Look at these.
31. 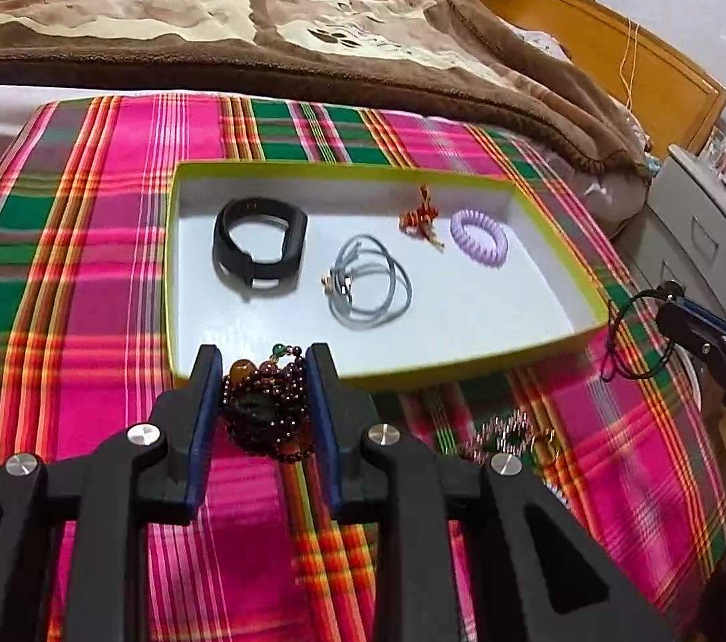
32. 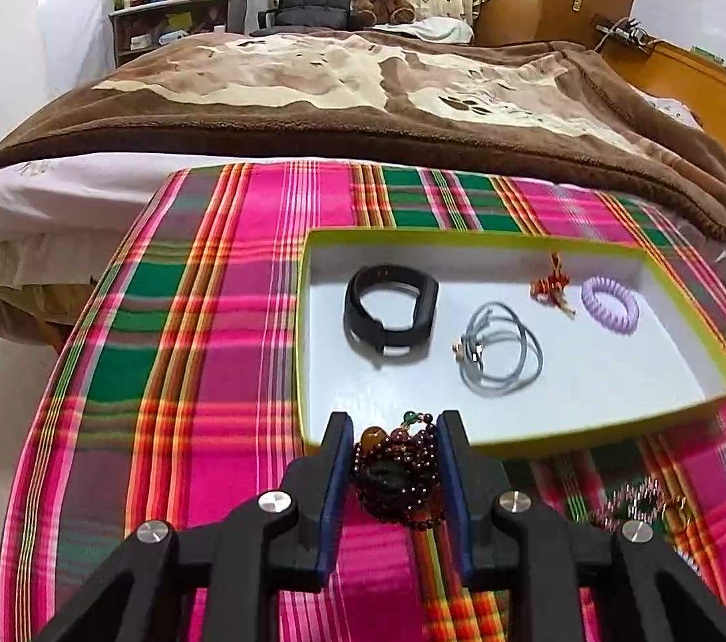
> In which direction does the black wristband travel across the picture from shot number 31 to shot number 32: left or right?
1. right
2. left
1
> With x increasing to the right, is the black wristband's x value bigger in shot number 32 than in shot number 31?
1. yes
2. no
1
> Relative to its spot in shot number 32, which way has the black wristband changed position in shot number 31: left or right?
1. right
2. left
2
